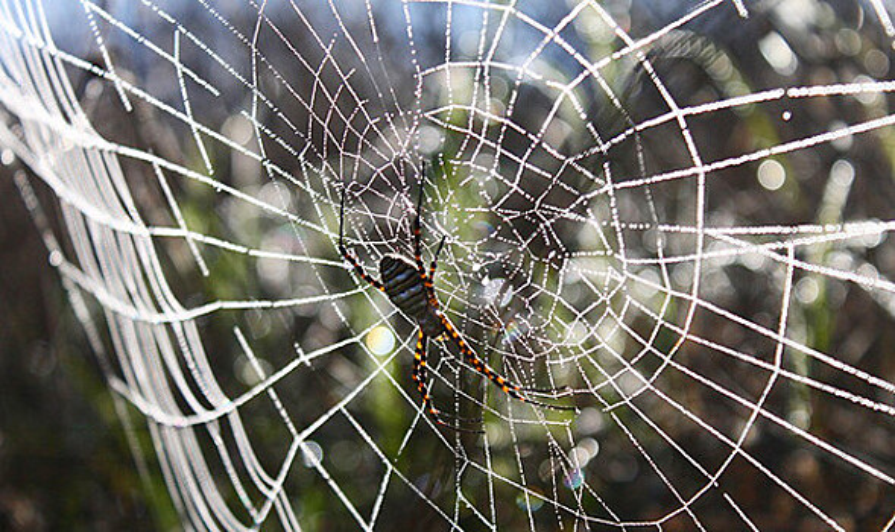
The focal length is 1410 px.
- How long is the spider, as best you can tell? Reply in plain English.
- around 6.1 centimetres
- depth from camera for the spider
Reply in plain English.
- Close to 29.1 centimetres.
